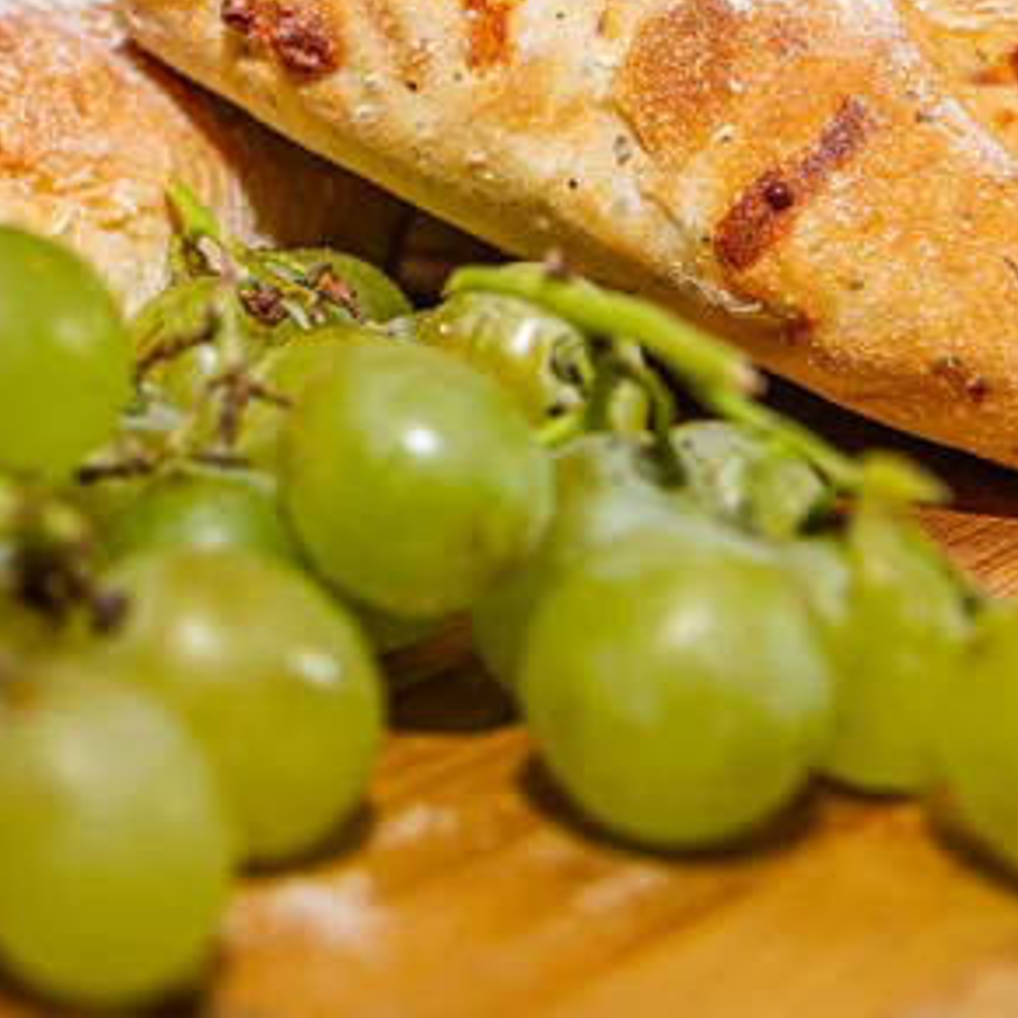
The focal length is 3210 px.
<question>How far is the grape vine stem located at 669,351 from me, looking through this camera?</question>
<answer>Approximately 9.2 inches.</answer>
